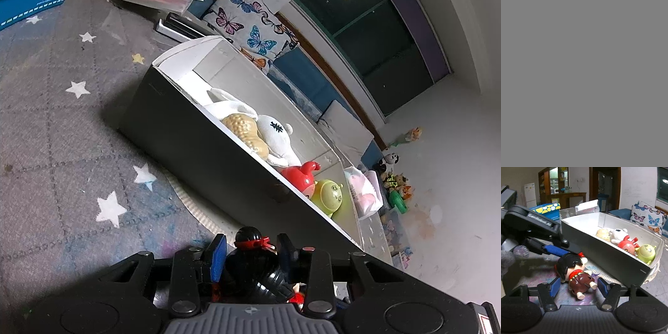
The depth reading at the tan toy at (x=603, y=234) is 27.8 centimeters.
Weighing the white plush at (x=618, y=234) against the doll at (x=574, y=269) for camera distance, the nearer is the doll.
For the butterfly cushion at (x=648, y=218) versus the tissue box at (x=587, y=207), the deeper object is the butterfly cushion.
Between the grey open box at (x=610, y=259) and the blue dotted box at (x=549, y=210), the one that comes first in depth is the grey open box.
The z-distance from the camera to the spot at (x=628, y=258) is 15.1 centimeters.
